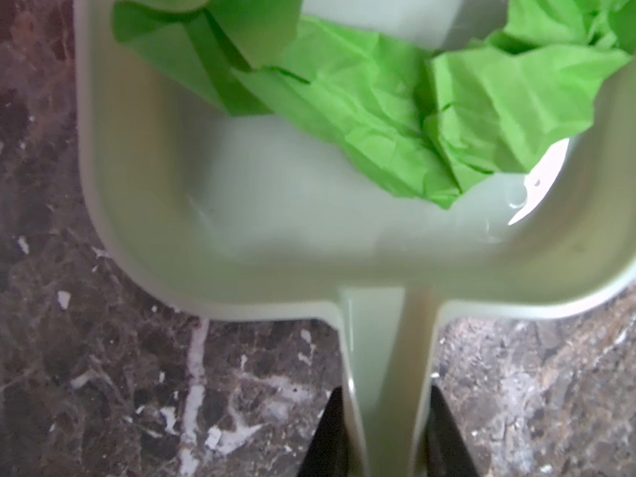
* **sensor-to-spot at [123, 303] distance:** 140 mm
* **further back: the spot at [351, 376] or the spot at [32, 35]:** The spot at [32, 35]
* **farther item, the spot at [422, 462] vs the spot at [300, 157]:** The spot at [300, 157]
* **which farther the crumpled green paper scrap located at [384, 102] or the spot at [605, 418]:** The spot at [605, 418]
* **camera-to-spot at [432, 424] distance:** 80 mm
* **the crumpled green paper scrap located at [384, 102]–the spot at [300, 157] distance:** 27 mm
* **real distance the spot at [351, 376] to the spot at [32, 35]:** 124 mm
